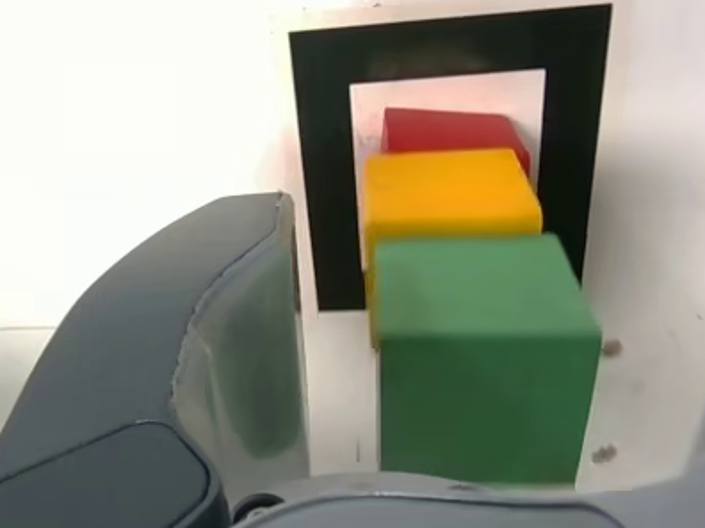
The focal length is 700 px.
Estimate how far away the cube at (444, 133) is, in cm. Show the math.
Real size ≈ 4.3 cm
Opposite edges: (384, 124), (521, 145)
Size in the image = sqrt((521 - 384)^2 + (145 - 124)^2) = 139 px
Depth = focal length * real size / size in the image = 700 * 4.3 / 139 = 21.7 cm
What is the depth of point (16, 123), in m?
0.24
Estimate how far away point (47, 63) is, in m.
0.23
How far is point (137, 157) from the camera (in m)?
0.25
